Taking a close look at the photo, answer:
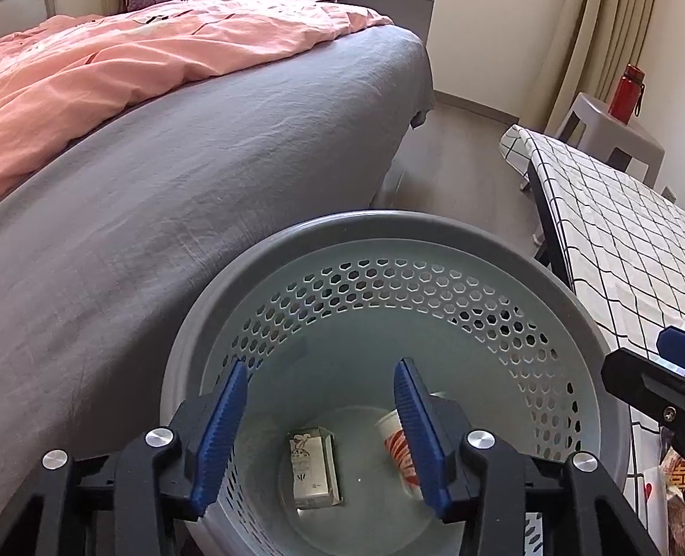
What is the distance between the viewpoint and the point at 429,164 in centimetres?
130.0

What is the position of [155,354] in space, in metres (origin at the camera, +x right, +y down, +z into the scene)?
(-0.109, 0.044, 0.189)

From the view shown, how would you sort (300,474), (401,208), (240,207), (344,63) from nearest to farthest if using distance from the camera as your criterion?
(240,207) → (300,474) → (344,63) → (401,208)

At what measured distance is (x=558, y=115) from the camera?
1.39m

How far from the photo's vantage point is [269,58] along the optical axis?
0.42m

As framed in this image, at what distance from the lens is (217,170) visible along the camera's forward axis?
26.2 cm

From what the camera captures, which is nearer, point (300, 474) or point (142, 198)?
point (142, 198)

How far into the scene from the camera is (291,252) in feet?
0.77

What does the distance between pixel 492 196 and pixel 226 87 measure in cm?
110.7

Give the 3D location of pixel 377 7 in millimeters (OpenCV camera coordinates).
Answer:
(242, -1631, 1741)

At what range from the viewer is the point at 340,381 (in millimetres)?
372

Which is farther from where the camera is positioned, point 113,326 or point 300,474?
point 300,474

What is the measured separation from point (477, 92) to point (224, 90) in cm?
178.0

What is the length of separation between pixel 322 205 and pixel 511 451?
35.2 cm

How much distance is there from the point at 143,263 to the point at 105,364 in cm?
6.8

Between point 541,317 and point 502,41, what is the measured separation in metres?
1.83

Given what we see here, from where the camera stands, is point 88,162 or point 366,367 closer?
point 88,162

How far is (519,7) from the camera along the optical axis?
4.115 feet

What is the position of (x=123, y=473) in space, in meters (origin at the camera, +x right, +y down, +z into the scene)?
(-0.045, 0.041, 0.057)

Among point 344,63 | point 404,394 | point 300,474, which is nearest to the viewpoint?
point 404,394

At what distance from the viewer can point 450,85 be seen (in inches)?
67.37

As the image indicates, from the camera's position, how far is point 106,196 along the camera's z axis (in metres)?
0.21

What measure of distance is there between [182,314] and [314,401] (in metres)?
0.21
